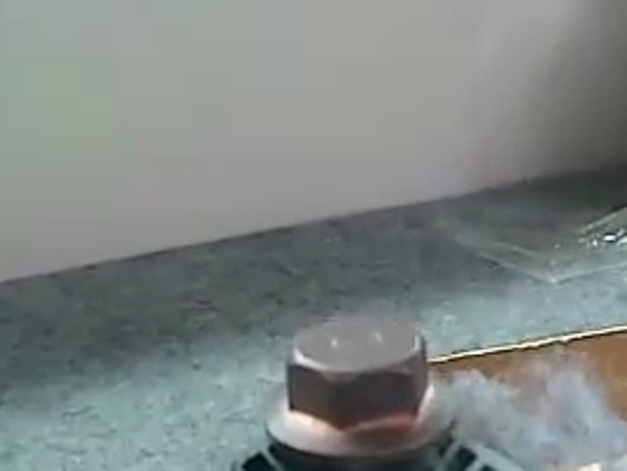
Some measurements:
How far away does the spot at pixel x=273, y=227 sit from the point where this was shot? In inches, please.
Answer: 22.7 in.
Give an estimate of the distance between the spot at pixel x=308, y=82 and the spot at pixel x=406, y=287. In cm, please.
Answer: 11.8 cm.
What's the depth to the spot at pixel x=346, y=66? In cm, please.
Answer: 55.5 cm.
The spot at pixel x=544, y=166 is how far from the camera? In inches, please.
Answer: 25.9 in.
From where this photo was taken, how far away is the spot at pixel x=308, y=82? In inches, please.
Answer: 21.5 in.
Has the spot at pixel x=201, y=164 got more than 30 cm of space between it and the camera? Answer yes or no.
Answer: Yes.
